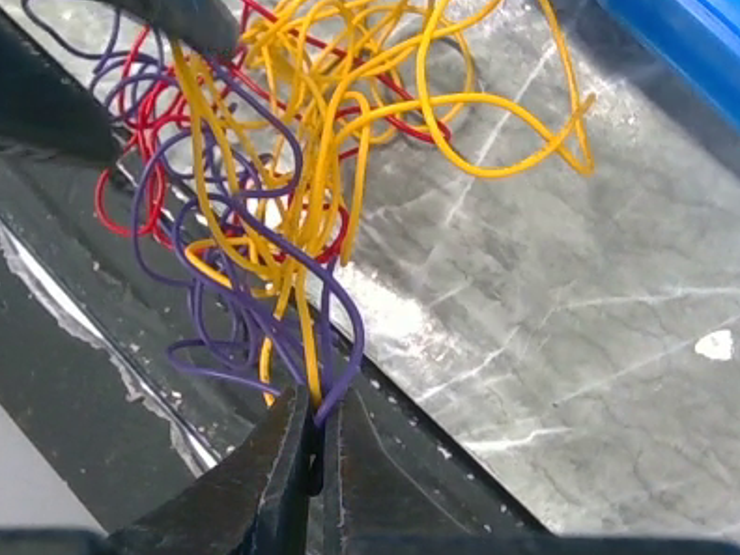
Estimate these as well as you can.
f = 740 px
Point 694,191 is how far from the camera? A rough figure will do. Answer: 8 inches.
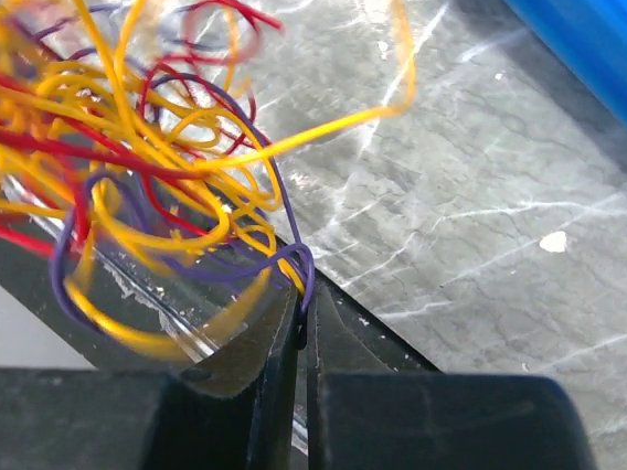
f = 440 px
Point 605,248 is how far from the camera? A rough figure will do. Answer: 7 inches.
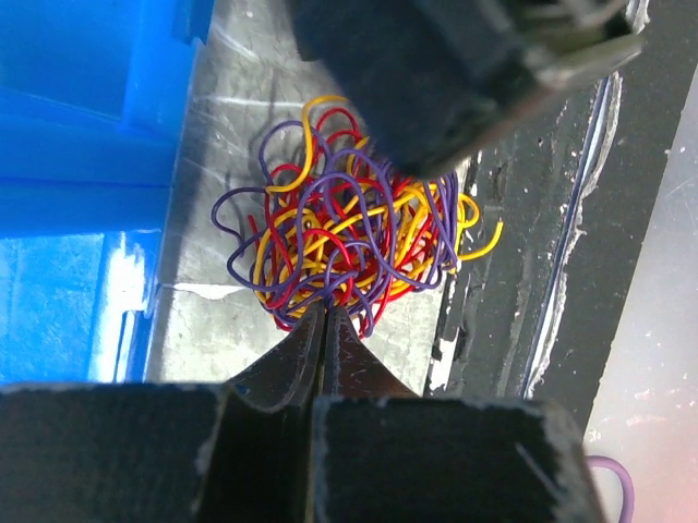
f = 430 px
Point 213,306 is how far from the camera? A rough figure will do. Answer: 8 inches.
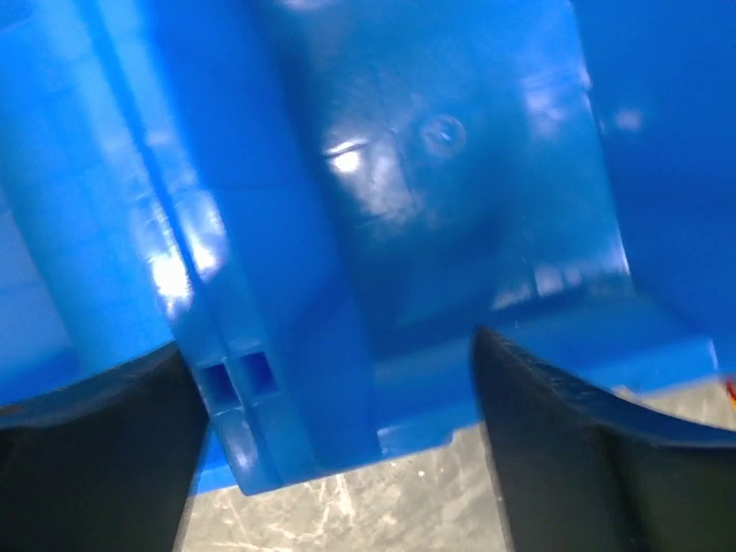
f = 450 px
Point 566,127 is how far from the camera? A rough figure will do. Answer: 8 inches.
